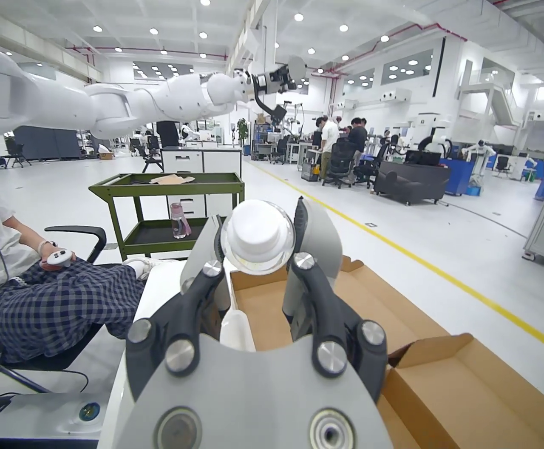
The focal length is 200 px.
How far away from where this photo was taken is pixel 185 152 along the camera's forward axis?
1.819m

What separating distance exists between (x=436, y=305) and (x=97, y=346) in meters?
1.961

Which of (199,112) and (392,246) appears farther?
(392,246)

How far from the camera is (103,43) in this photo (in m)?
5.196

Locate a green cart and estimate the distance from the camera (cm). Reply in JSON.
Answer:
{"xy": [170, 191], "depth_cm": 96.7}

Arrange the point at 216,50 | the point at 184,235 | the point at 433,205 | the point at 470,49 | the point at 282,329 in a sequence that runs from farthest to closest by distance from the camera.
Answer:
the point at 216,50 → the point at 470,49 → the point at 433,205 → the point at 184,235 → the point at 282,329

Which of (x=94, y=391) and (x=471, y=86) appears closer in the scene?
(x=94, y=391)

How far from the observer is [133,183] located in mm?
1137

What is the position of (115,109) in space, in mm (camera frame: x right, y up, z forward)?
(-363, 250, 468)

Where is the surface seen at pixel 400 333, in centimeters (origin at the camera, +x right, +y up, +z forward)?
(30.6, -27.3, 44.4)

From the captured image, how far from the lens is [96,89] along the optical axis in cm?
44.4

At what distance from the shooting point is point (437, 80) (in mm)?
3994

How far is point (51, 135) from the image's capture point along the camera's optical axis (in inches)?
168.99

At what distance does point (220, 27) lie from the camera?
486.8 centimetres

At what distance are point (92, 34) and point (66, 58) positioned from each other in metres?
1.048

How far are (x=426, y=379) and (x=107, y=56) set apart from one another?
8.720m

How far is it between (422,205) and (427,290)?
7.344ft

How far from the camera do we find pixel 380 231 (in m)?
2.235
